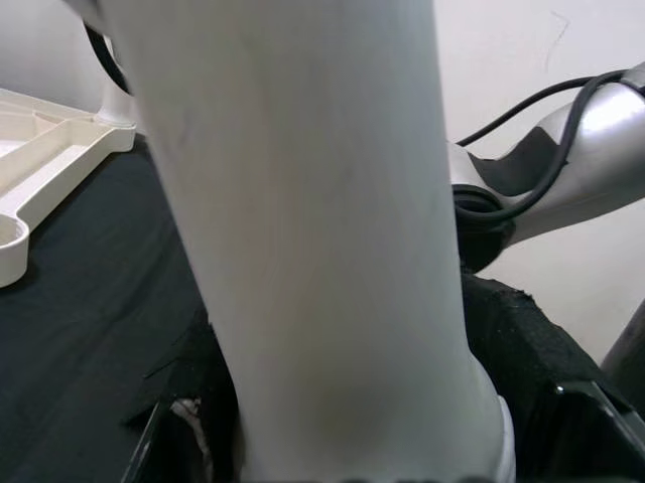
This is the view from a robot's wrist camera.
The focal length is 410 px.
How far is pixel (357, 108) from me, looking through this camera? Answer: about 0.052 m
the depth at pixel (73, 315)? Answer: about 0.298 m
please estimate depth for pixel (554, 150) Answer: about 0.227 m
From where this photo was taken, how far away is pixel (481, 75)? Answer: about 0.648 m
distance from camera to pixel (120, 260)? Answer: about 0.373 m
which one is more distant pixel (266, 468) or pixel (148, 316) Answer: pixel (148, 316)
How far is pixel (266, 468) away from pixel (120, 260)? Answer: about 0.358 m
